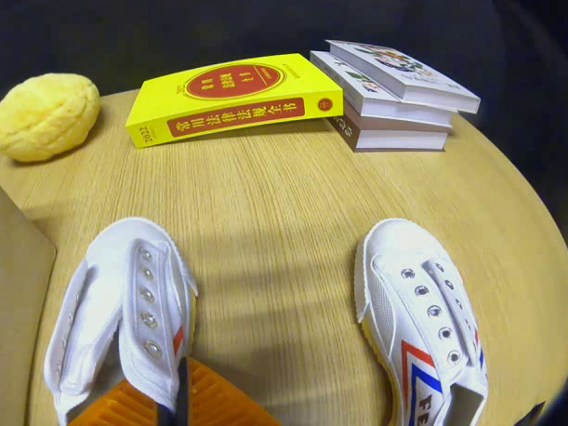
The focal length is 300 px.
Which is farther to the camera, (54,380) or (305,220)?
(305,220)

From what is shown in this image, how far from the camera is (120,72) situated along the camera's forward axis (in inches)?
20.49

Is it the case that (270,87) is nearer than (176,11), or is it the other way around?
(270,87)

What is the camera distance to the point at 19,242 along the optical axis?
15.6cm

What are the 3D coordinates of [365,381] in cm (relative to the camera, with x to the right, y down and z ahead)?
(6.6, 12.0, 16.9)

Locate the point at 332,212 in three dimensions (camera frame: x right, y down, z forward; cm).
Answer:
(4.6, -0.1, 28.3)

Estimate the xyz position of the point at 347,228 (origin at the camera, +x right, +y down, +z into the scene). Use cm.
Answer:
(5.8, 1.4, 27.0)

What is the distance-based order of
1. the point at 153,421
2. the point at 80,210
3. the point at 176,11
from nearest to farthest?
the point at 153,421 < the point at 80,210 < the point at 176,11

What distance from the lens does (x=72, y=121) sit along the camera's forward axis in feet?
0.958

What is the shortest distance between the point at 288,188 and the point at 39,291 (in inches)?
9.79

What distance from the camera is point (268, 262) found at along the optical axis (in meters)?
0.234

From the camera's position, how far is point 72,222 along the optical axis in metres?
0.242

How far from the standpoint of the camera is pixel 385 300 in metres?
0.180

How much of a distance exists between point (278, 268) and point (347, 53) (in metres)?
0.414

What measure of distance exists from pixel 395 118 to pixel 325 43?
353 millimetres

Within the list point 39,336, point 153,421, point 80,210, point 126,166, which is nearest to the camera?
point 153,421

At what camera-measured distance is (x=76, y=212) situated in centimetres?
25.3

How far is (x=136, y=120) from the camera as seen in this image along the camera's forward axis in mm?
316

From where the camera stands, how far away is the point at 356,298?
207 millimetres

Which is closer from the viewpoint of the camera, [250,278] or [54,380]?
[54,380]

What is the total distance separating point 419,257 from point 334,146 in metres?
0.205

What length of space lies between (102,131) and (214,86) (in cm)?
17.8

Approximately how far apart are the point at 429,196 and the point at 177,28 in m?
0.555
